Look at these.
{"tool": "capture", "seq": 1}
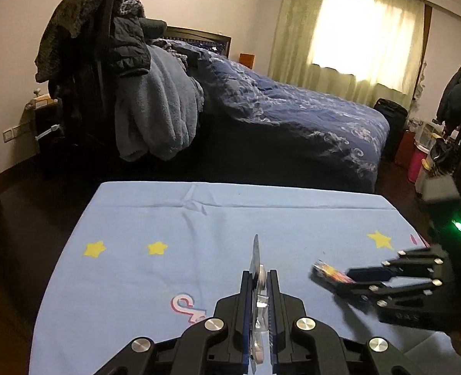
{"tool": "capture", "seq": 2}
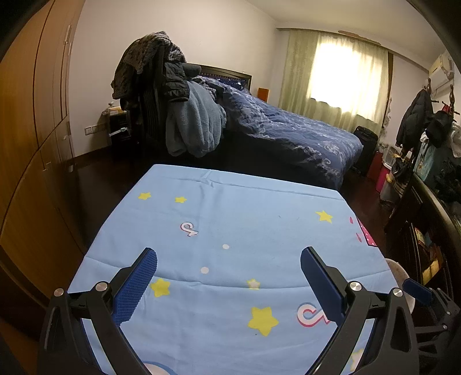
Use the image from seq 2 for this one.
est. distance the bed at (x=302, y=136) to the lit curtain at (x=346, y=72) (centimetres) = 282.4
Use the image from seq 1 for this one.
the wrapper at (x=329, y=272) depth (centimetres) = 22.9
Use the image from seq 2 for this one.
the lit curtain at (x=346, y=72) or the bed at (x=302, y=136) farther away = lit curtain
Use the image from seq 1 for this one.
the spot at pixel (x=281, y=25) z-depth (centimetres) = 291.8
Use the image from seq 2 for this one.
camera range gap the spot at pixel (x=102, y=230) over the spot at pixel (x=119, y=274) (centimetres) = 17.3
